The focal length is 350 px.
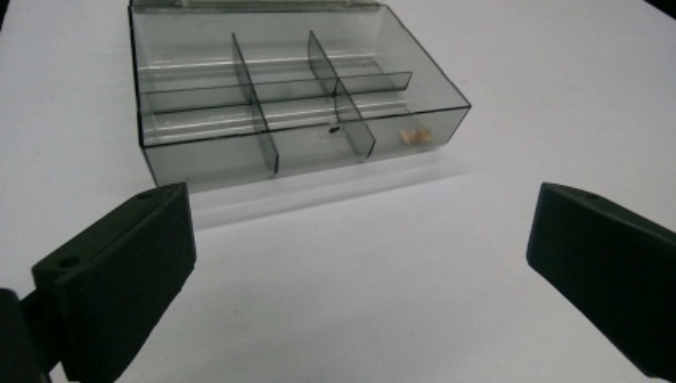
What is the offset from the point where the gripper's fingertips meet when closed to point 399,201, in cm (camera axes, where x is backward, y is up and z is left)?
(-9.9, 0.0, -2.8)

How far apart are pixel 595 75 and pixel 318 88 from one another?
0.32 m

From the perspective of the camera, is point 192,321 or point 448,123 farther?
point 448,123

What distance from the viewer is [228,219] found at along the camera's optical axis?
0.600 ft

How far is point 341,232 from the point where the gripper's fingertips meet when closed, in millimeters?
81

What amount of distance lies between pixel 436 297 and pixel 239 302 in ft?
0.32

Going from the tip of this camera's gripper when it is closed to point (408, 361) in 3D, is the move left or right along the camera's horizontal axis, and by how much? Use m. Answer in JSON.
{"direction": "right", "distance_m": 0.023}

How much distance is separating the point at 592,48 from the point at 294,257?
0.45 m

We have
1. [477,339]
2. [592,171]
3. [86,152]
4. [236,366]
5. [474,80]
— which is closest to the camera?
[236,366]

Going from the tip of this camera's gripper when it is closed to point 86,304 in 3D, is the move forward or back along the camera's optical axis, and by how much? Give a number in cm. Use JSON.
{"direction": "back", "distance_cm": 5.7}

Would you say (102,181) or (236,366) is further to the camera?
(102,181)

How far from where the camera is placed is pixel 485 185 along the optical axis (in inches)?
9.22

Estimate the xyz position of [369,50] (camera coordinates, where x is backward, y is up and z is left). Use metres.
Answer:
(-0.299, 0.122, -0.028)

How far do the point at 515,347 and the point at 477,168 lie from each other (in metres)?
0.12

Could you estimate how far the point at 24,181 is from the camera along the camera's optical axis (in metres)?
0.17

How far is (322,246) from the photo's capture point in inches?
7.24

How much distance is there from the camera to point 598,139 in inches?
11.65

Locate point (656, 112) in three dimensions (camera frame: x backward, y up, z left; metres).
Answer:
(-0.348, 0.080, -0.325)

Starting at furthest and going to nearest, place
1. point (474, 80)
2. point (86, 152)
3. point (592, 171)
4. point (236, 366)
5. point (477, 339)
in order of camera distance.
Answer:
point (474, 80) > point (592, 171) > point (86, 152) > point (477, 339) > point (236, 366)

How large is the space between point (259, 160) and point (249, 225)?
0.04 m

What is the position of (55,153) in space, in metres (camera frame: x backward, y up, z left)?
(-0.187, 0.020, 0.154)

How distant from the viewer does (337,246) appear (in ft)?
0.61

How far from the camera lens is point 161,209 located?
7.5 cm

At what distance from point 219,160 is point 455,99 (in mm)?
148

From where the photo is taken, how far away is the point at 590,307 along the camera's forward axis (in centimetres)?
7.6

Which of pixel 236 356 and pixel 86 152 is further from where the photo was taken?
pixel 86 152

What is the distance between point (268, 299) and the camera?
0.16 m
